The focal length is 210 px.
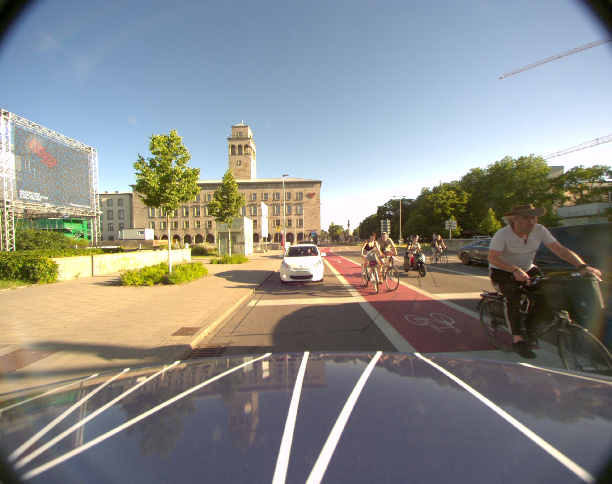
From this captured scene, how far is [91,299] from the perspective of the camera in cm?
625

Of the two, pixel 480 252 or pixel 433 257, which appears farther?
pixel 433 257

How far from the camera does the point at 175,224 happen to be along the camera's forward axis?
67.8 meters

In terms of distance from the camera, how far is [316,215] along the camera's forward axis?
6681 cm

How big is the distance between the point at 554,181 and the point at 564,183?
1079 centimetres

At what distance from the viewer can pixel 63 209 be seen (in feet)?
54.8

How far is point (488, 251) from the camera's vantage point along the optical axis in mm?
2524

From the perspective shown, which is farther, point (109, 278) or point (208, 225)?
point (208, 225)

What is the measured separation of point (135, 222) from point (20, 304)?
254ft

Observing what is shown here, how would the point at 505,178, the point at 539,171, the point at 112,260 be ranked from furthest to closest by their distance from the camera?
the point at 505,178 > the point at 539,171 > the point at 112,260

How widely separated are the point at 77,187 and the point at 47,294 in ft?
42.4

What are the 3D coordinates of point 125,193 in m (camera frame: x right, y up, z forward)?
(-59.54, 16.64, 70.38)

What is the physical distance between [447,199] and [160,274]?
7377 cm

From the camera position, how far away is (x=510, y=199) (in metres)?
61.3

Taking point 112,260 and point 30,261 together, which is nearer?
point 30,261

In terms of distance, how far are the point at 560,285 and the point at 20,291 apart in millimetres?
13089

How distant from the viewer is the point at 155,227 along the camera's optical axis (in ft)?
221

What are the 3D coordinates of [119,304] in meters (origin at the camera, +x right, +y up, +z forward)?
(-5.07, -1.61, 5.79)

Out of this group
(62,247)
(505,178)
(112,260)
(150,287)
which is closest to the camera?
(150,287)

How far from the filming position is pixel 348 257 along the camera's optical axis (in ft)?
66.3

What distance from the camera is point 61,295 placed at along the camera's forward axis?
6709 mm

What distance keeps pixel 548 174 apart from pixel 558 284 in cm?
10340

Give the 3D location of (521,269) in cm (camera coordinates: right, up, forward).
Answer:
(247, -28, 247)
